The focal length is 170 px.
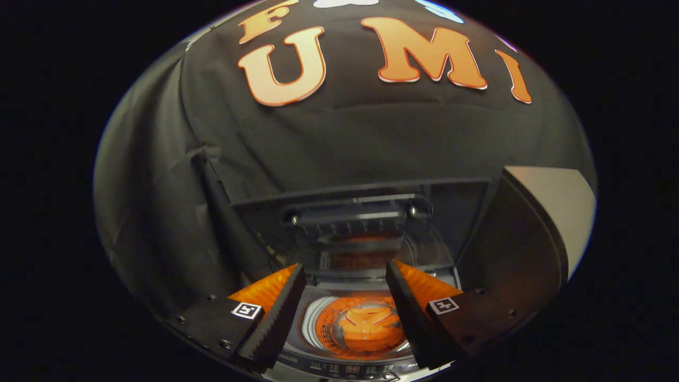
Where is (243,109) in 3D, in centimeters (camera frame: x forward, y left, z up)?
(45.9, 36.6, 35.3)

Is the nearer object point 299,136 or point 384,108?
point 384,108

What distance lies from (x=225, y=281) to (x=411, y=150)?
976mm

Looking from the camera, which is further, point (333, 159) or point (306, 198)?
point (333, 159)

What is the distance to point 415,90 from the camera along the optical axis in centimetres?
36.2

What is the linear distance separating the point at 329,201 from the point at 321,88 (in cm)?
40.8

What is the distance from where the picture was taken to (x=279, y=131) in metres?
0.51

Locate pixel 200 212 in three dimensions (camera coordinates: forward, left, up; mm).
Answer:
(481, 562, -82)

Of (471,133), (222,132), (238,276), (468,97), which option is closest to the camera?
(468,97)

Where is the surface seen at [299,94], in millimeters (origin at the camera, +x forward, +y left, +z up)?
(414, 134, 344)

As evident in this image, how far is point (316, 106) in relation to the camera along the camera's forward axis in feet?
1.45

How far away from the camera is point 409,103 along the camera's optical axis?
39.4 centimetres

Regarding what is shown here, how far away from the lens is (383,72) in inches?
13.27

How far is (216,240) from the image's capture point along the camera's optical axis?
21.61 inches

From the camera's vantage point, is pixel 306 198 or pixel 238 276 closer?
pixel 306 198

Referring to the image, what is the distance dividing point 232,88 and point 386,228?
0.71m

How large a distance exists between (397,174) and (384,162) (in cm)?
6.6

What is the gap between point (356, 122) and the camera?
0.46 m

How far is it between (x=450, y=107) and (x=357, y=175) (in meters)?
0.41

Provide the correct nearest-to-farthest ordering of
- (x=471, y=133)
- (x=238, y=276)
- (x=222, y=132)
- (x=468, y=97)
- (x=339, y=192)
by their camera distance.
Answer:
(x=339, y=192)
(x=468, y=97)
(x=471, y=133)
(x=222, y=132)
(x=238, y=276)

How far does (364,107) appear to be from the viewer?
0.43 meters

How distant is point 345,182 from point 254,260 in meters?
0.69

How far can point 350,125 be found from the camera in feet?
1.55
